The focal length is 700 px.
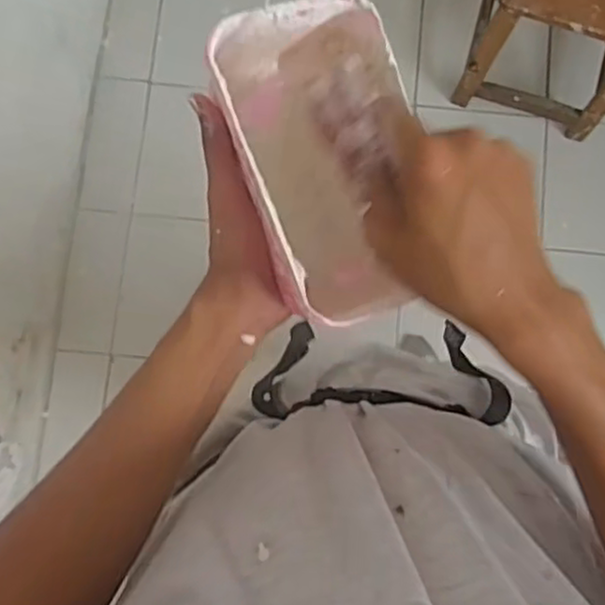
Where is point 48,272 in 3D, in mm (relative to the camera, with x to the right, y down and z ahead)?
(-505, -69, 1467)

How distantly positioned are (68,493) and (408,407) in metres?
0.208

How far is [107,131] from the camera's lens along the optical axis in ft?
4.969

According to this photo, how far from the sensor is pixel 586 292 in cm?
198.2

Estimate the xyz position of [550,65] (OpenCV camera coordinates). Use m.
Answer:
(0.558, -0.532, 1.467)

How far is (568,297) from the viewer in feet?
1.096

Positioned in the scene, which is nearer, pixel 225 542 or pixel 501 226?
pixel 501 226

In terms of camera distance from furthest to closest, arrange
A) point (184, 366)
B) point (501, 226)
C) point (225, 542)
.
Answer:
point (184, 366), point (225, 542), point (501, 226)

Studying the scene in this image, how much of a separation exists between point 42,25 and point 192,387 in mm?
1112

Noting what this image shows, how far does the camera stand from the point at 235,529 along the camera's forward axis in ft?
1.270

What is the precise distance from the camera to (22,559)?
411 millimetres

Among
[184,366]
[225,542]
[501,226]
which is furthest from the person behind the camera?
[184,366]

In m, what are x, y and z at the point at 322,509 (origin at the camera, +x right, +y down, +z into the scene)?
(0.012, 0.101, 0.368)

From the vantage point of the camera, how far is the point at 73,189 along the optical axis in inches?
59.80

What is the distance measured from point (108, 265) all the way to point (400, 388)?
3.801 feet

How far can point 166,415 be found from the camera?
0.439 metres

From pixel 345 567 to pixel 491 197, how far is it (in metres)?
0.181

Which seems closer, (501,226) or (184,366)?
(501,226)

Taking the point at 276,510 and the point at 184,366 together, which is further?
the point at 184,366

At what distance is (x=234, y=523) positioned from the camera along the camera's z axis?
15.46 inches

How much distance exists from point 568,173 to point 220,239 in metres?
1.499

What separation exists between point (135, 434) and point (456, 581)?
0.668 feet

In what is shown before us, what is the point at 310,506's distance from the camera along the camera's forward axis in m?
0.375
